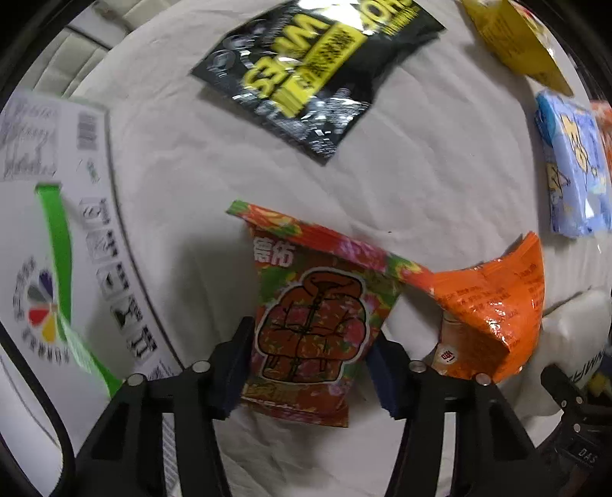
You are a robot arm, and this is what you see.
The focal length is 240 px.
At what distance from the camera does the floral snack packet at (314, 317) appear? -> around 8.2 cm
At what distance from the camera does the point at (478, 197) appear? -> around 7.2 cm
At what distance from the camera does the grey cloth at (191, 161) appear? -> around 7.9 cm
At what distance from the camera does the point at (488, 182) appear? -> around 7.0 cm
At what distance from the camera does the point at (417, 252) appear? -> around 8.0 cm
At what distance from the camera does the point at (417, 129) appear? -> around 6.9 cm
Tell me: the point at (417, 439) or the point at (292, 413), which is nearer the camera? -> the point at (417, 439)
